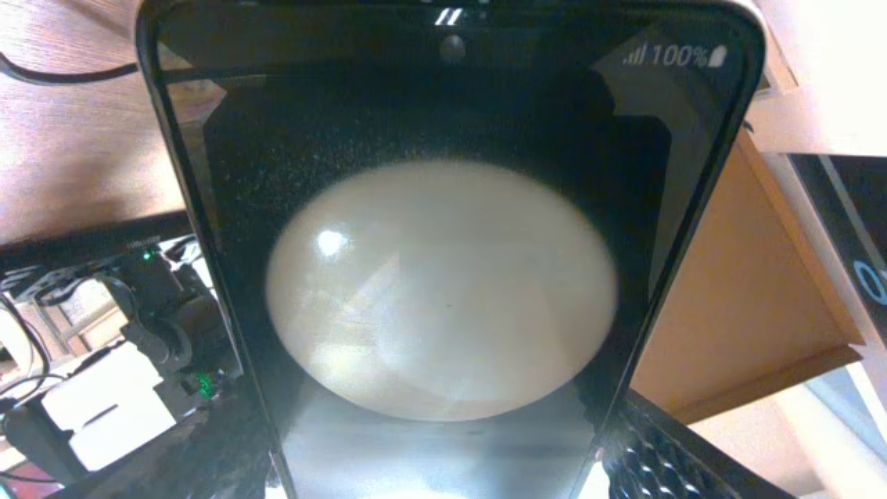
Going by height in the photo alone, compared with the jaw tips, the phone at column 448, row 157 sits higher.
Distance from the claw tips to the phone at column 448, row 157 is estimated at 6 cm.
